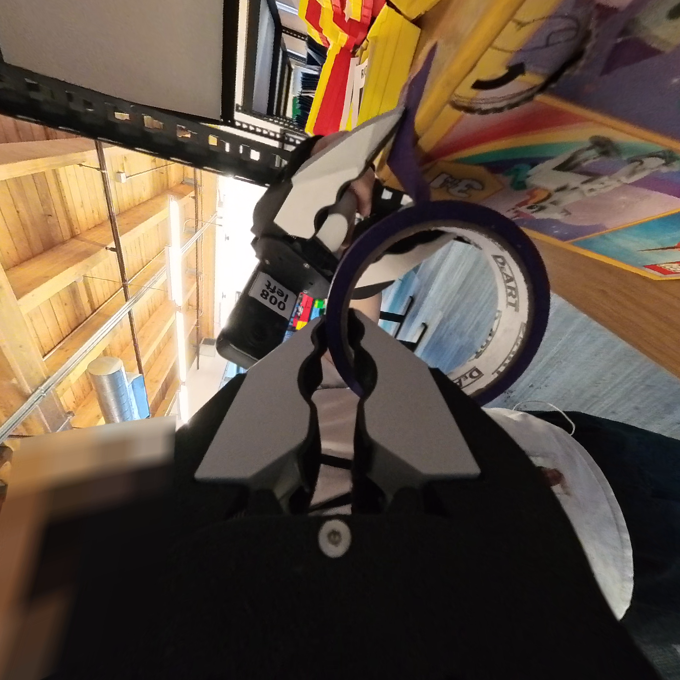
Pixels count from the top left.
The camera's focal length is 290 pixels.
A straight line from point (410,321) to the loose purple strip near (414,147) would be 3.043 m long.
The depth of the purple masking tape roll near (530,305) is 0.119 m.
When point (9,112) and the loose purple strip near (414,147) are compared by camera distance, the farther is point (9,112).
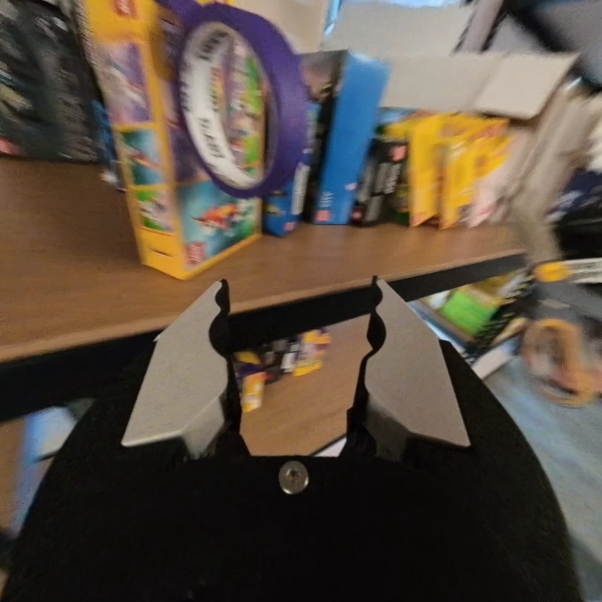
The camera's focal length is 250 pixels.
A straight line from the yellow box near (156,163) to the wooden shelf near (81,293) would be 0.118 m long.
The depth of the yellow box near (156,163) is 0.183 m.
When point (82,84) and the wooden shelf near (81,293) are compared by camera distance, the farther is point (82,84).
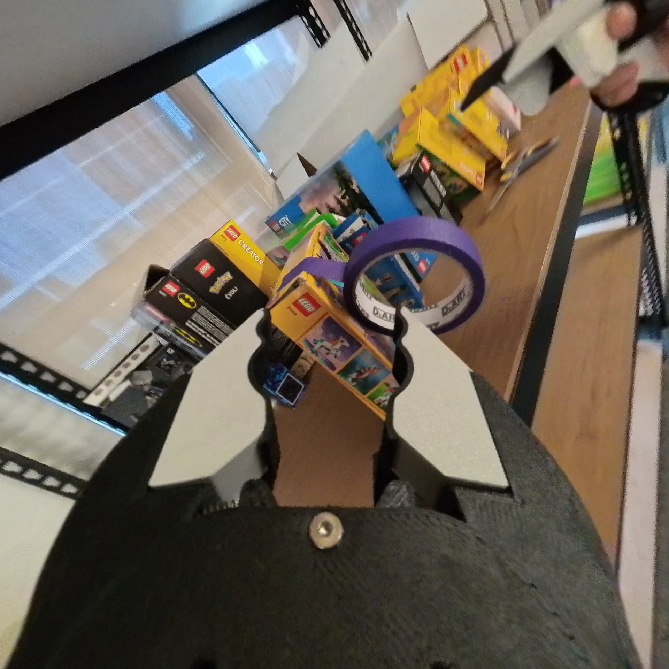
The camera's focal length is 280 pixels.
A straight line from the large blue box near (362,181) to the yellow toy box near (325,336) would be 0.275 m long.
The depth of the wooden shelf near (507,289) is 0.331 m.
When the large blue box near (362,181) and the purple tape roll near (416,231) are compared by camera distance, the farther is the large blue box.
